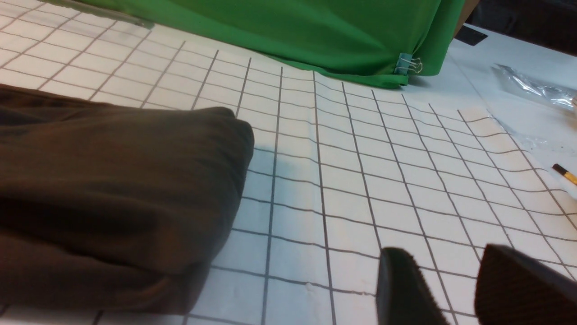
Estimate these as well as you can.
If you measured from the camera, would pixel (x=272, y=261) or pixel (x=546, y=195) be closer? Pixel (x=272, y=261)
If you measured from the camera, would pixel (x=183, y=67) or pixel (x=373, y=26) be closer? Pixel (x=183, y=67)
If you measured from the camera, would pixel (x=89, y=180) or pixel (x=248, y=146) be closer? Pixel (x=89, y=180)
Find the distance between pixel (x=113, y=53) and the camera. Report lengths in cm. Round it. 50 cm
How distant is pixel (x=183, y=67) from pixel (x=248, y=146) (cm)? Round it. 22 cm
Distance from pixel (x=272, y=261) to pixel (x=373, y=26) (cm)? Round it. 45 cm
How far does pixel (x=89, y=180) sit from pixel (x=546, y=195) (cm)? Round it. 50 cm
